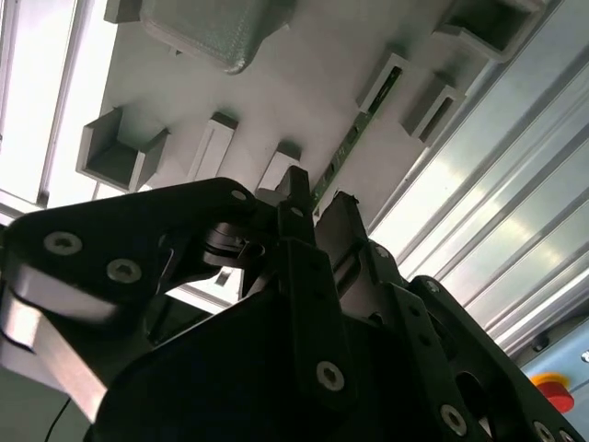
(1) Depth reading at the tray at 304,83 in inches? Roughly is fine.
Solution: About 9 inches.
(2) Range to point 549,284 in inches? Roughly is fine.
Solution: It's about 12 inches away.
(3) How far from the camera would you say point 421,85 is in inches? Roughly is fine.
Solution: Close to 9 inches.
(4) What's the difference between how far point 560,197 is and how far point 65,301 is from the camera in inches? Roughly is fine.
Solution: About 8 inches.
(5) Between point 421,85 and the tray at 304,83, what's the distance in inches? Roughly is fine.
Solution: Just about 3 inches.
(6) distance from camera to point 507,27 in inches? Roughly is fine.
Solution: 7 inches.
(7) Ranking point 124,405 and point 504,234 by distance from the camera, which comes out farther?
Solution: Looks like point 504,234.
